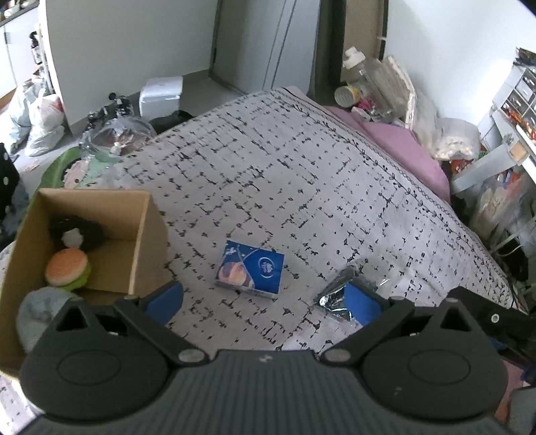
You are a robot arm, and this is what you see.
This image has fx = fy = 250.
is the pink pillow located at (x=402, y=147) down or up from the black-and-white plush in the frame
up
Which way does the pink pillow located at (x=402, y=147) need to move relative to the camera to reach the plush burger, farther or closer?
closer
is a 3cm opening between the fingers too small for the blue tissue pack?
yes
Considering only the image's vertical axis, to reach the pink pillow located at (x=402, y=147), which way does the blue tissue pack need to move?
up
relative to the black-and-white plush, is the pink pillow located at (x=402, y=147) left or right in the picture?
right
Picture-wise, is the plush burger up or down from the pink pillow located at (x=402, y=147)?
down
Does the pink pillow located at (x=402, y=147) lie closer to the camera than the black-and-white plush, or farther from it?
farther
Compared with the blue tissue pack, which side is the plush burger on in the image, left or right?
left
